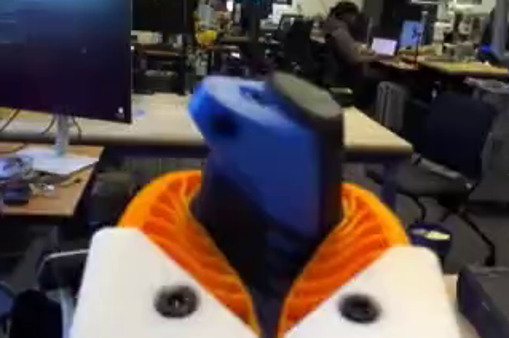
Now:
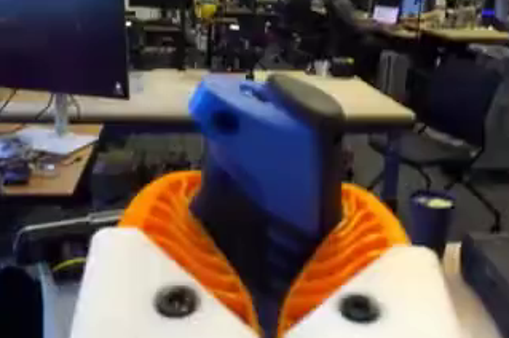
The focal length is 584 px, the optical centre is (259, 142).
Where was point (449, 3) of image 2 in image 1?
[446, 38]
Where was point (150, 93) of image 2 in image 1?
[151, 116]
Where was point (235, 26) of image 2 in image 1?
[236, 53]
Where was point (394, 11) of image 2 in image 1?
[392, 44]
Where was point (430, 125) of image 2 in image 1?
[426, 156]
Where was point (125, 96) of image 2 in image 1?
[127, 119]
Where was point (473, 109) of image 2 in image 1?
[468, 141]
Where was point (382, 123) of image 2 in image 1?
[379, 153]
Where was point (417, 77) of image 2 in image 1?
[414, 108]
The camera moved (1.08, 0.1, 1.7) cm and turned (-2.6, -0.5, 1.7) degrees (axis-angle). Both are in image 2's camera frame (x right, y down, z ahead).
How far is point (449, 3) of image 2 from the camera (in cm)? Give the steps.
In image 1: (446, 38)
Lens distortion: small
With the camera's turn undone = (446, 38) rotated by (2.6, 0.5, -1.7) degrees = (450, 4)
Disparity in x = 450 - 449 = 1 px, too small to triangulate
Depth by eye ≈ 532.8 cm
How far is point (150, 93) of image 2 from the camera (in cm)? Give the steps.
In image 1: (151, 116)
Lens distortion: small
With the camera's turn undone = (151, 116) rotated by (2.6, 0.5, -1.7) degrees = (155, 93)
Disparity in x = 155 - 150 = 5 px, too small to triangulate
Depth by eye ≈ 201.0 cm
